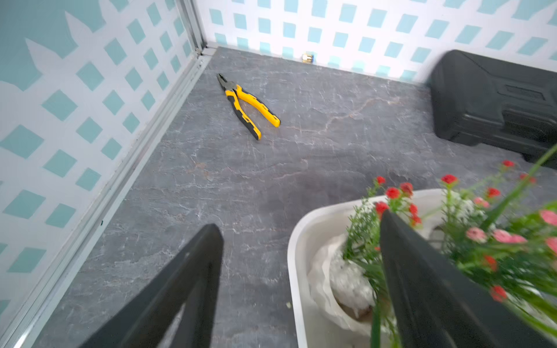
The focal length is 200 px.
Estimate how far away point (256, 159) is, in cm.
39.2
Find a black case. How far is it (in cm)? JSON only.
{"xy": [494, 98], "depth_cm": 37.3}
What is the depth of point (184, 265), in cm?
6.8
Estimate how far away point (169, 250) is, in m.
0.289
